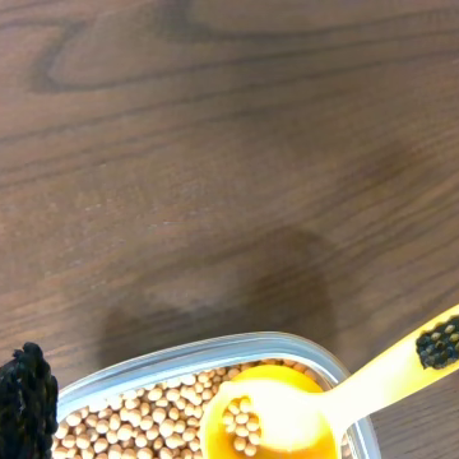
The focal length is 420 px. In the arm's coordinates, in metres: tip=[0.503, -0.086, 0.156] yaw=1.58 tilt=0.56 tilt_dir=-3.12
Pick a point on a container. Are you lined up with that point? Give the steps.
Container: at (225, 351)
Going straight down, the gripper lands at: (246, 332)
Gap right in the picture ≈ -0.010 m
Gap up in the picture ≈ -0.008 m
Picture right, in the arm's axes = (cos(yaw), sin(yaw)) = (cos(1.58), sin(1.58)) = (-0.009, 1.000)
Picture up, in the arm's axes = (-sin(yaw), cos(yaw)) = (-1.000, -0.009)
Move = gap right × picture right + gap up × picture up = -0.010 × (-0.009, 1.000) + (-0.008) × (-1.000, -0.009) = (0.008, -0.010) m
New position = tip + move = (0.503, -0.086) + (0.008, -0.010) = (0.511, -0.096) m
Length of the move = √(0.008² + (-0.010)²) = 0.013 m
Lined up (within 0.02 m)? 0.013 < 0.02, so yes
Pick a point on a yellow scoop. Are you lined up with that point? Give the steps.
Yellow scoop: at (306, 415)
Going straight down, the gripper lands at: (246, 332)
Gap right in the picture ≈ 0.026 m
Gap up in the picture ≈ -0.034 m
Picture right, in the arm's axes = (cos(yaw), sin(yaw)) = (cos(1.58), sin(1.58)) = (-0.009, 1.000)
Picture up, in the arm's axes = (-sin(yaw), cos(yaw)) = (-1.000, -0.009)
Move = gap right × picture right + gap up × picture up = 0.026 × (-0.009, 1.000) + (-0.034) × (-1.000, -0.009) = (0.034, 0.026) m
New position = tip + move = (0.503, -0.086) + (0.034, 0.026) = (0.537, -0.060) m
Length of the move = √(0.034² + 0.026²) = 0.043 m
Lined up (within 0.02 m)? 0.043 ≥ 0.02, so no
